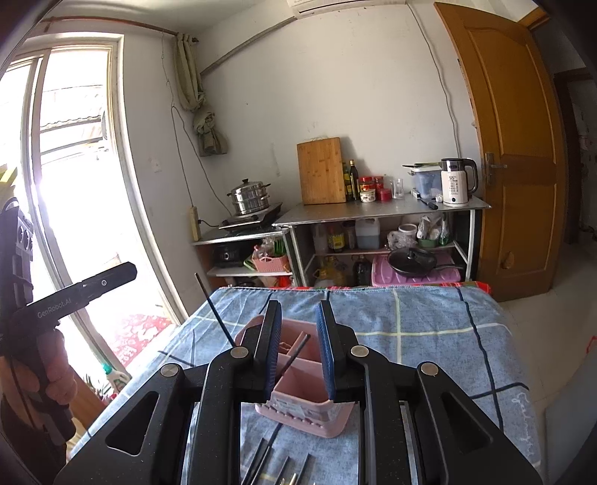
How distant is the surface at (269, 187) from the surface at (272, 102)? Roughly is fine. Somewhere around 65 centimeters.
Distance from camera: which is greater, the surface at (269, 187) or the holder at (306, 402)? Looks like the surface at (269, 187).
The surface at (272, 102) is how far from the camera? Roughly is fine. Looks like 139 centimeters.
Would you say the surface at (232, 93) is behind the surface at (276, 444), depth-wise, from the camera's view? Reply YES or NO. YES.
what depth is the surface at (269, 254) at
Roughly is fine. It's roughly 136 centimeters from the lens.
